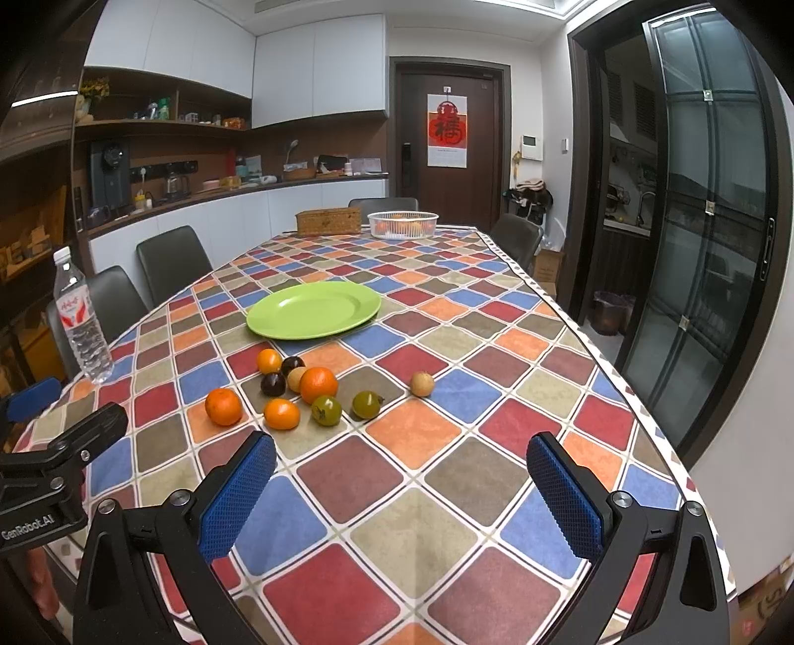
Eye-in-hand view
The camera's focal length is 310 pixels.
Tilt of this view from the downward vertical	63°
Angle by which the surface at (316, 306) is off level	2°
